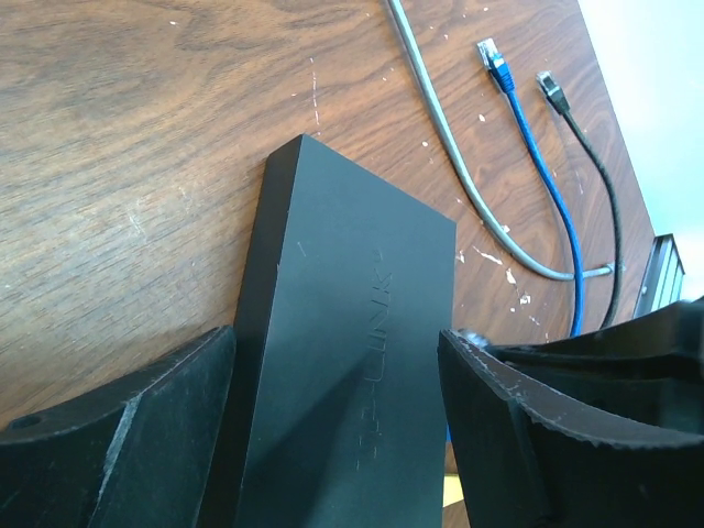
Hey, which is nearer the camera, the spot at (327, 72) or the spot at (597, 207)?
the spot at (327, 72)
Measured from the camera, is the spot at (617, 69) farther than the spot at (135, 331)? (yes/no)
yes
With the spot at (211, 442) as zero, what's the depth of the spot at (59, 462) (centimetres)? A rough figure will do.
approx. -6 centimetres
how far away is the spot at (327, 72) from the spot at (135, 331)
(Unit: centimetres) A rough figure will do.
approx. 15 centimetres
